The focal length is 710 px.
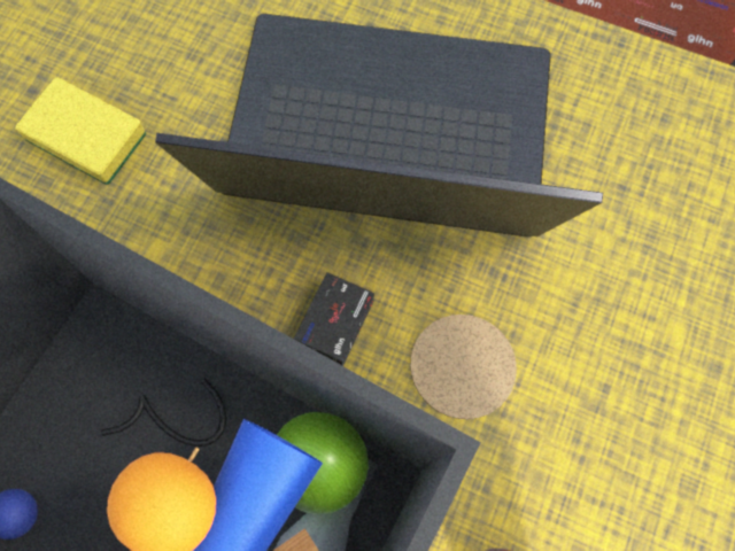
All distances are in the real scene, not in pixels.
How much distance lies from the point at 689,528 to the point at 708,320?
201mm

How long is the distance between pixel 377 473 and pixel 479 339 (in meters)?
0.164

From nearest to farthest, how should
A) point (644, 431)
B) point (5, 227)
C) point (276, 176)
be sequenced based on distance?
point (5, 227) → point (276, 176) → point (644, 431)

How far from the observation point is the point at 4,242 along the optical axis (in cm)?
54.6

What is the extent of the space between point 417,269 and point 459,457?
300 millimetres

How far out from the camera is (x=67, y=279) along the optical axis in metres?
0.659

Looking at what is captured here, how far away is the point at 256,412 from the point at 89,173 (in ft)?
1.032

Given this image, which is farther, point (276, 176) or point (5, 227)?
point (276, 176)

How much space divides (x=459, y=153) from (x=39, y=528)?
552 millimetres

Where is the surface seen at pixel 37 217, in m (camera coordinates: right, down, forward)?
(-0.240, -0.042, 0.504)

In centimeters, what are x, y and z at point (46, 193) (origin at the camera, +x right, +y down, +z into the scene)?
(-34.4, -8.8, 74.3)

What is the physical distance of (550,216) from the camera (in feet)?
1.991

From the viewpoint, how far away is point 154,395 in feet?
2.213

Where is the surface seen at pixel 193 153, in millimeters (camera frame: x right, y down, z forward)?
(-137, -97, 552)

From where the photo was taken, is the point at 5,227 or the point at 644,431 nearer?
the point at 5,227

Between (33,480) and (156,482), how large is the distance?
275 millimetres

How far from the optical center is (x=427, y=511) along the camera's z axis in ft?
1.449

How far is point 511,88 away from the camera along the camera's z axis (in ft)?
2.572

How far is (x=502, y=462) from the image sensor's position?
0.667 metres

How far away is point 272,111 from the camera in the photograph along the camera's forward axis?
766 mm

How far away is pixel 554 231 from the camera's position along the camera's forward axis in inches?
29.28

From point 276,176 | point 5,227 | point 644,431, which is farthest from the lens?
point 644,431
